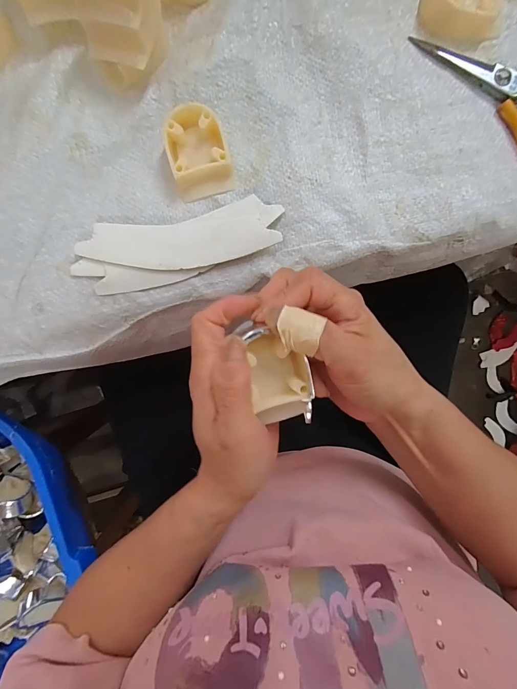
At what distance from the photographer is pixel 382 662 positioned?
0.506 ft

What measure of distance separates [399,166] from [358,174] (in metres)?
0.034

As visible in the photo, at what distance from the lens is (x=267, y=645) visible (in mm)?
161

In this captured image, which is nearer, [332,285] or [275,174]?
[332,285]

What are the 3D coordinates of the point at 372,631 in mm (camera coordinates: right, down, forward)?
(58, 145, 164)

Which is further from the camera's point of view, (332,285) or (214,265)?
(214,265)

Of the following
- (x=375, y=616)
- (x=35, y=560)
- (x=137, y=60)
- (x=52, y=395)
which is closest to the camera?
(x=375, y=616)

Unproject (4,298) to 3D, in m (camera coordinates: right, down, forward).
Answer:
(-0.199, -0.036, 0.253)

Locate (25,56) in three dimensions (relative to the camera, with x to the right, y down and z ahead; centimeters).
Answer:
(-18.7, -23.2, 26.1)

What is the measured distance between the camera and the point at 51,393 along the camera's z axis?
95.4cm

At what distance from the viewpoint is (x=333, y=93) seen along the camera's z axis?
0.847 ft

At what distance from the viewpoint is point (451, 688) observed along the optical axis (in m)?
0.142

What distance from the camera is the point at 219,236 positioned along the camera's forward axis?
255 millimetres

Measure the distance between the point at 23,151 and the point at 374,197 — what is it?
27.6cm

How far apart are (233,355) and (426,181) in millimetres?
221

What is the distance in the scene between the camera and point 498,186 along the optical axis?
257 mm

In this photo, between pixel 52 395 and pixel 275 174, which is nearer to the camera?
pixel 275 174

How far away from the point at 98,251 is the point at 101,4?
0.159 metres

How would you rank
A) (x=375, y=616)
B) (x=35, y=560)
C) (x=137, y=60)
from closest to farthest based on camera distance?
(x=375, y=616) → (x=137, y=60) → (x=35, y=560)

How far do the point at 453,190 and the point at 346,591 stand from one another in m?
0.292

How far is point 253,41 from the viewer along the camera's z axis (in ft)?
0.839

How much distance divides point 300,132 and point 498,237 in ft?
0.609

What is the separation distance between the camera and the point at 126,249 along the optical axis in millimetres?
255
